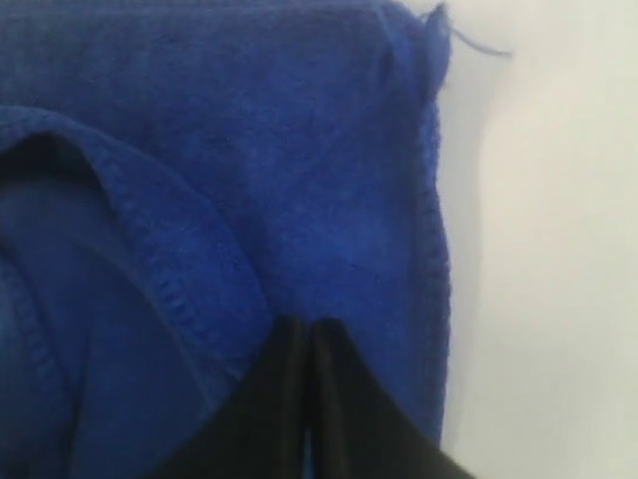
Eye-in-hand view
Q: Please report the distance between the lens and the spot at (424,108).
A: About 4.9 in
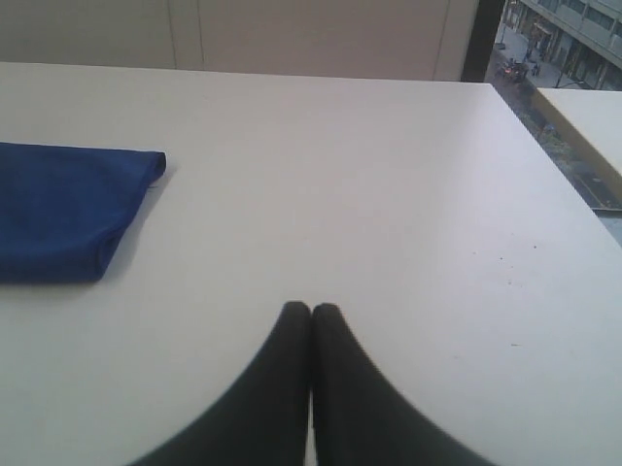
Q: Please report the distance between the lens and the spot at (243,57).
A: About 32.5 in
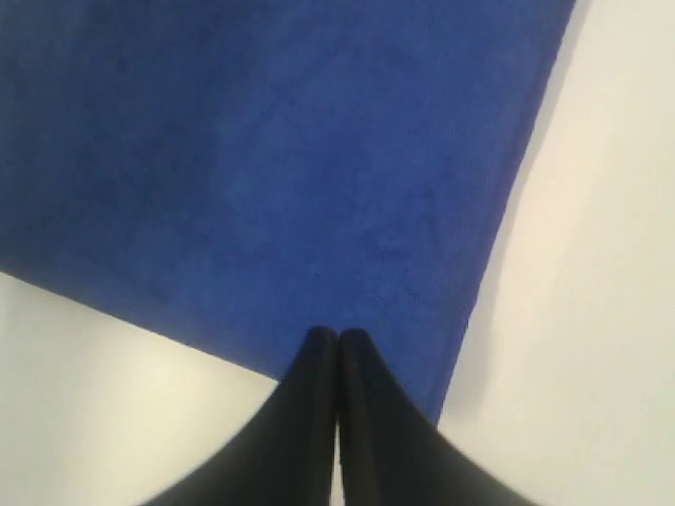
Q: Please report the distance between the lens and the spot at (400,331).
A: About 8.2 in
